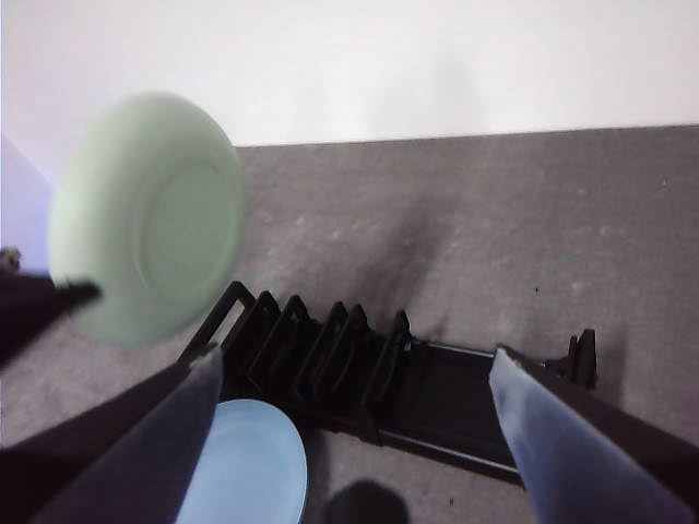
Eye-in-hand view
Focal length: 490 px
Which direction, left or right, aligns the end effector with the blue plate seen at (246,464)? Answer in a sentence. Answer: The blue plate seen at (246,464) lies to the gripper's left.
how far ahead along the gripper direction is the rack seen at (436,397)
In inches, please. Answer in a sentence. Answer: The along-axis distance from the fingertips to the rack seen at (436,397) works out to 11.5 inches.
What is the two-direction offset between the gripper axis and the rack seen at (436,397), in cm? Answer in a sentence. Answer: To center the rack seen at (436,397) on the tool axis, the gripper moves 7.8 centimetres to the right and 23.2 centimetres down.
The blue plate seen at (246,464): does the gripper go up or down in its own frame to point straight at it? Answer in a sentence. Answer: For pointing at the blue plate seen at (246,464), the required vertical shift in gripper coordinates is down.
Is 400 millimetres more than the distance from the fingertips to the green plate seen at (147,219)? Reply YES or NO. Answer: YES
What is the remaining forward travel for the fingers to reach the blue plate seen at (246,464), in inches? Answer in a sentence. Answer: The gripper's remaining advance to be level with the blue plate seen at (246,464) is 11.3 inches.
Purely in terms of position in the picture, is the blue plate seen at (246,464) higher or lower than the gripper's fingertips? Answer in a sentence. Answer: In the picture, the blue plate seen at (246,464) appears lower than the gripper's fingertips.
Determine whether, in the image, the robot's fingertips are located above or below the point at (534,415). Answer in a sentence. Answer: The robot's fingertips appear above the point at (534,415) in the image.
